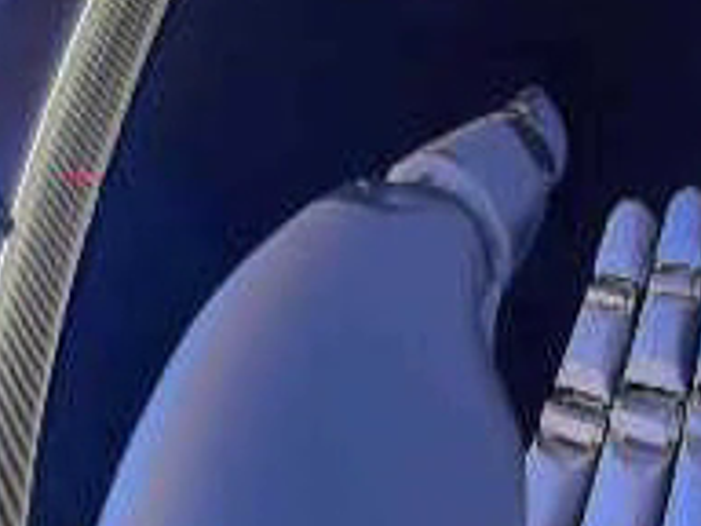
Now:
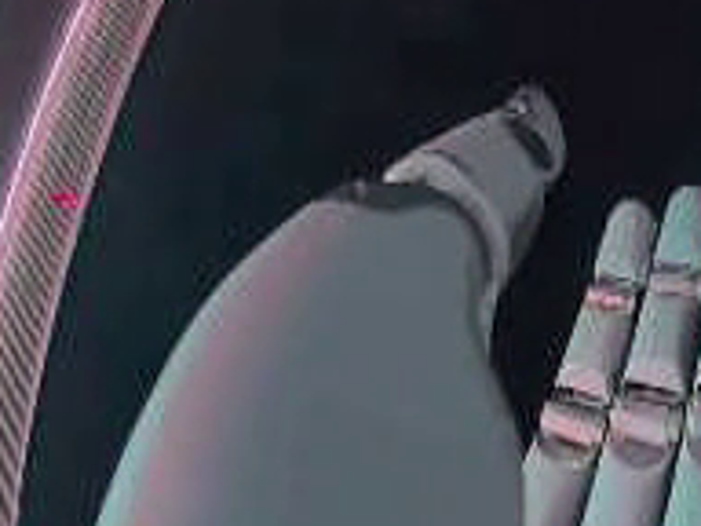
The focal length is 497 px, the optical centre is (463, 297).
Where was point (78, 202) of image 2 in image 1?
[93, 181]
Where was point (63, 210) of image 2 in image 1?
[79, 188]
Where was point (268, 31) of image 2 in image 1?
[283, 13]
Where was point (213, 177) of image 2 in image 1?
[229, 156]
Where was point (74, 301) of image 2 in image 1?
[88, 279]
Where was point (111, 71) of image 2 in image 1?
[125, 52]
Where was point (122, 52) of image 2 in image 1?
[136, 34]
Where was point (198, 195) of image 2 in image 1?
[214, 174]
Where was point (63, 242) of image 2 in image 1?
[77, 221]
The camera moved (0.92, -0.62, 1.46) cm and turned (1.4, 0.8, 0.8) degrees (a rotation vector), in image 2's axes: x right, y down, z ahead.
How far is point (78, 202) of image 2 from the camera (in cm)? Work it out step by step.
In image 1: (93, 181)
Lens distortion: too large to triangulate
Depth ≈ 106.3 cm
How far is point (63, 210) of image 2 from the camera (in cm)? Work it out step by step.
In image 1: (79, 188)
Lens distortion: too large to triangulate
Depth ≈ 103.3 cm
